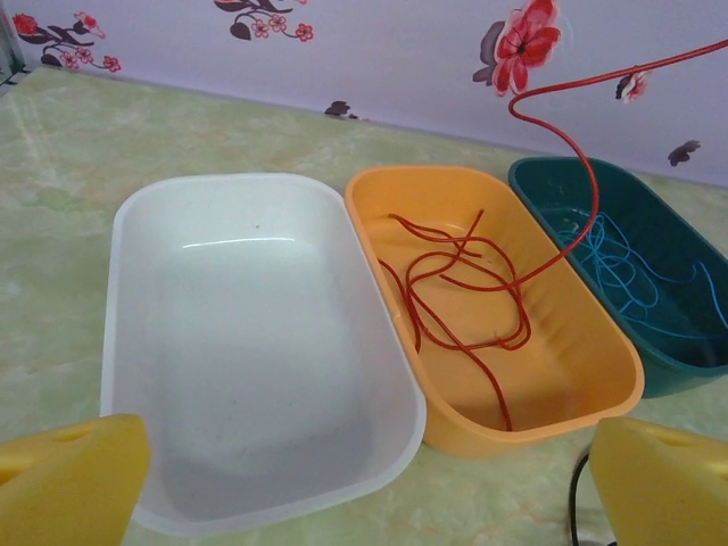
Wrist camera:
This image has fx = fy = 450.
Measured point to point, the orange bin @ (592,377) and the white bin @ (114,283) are 326 mm apart.
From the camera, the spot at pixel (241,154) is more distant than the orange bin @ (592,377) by 145 mm.
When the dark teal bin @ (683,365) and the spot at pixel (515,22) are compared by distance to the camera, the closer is the dark teal bin @ (683,365).
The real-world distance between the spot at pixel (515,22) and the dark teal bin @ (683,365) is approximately 408 mm.
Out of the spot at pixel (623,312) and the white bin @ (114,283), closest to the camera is the white bin @ (114,283).
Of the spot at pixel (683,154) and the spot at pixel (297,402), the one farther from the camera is the spot at pixel (683,154).
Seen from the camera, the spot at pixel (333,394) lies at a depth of 306 mm.
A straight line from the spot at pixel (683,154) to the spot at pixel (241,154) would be 599 mm long.
